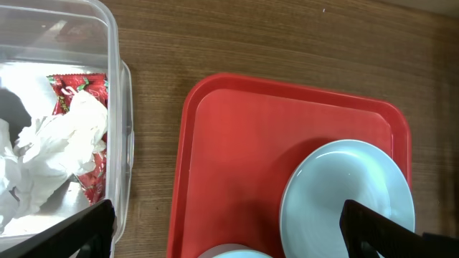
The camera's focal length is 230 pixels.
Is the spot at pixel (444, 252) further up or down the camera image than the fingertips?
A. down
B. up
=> A.
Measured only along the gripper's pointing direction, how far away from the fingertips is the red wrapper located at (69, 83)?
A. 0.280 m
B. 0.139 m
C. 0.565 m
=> B.
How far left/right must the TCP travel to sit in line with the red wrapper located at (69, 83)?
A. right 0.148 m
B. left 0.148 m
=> B.
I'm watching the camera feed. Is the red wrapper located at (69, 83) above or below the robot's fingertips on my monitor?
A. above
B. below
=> A.
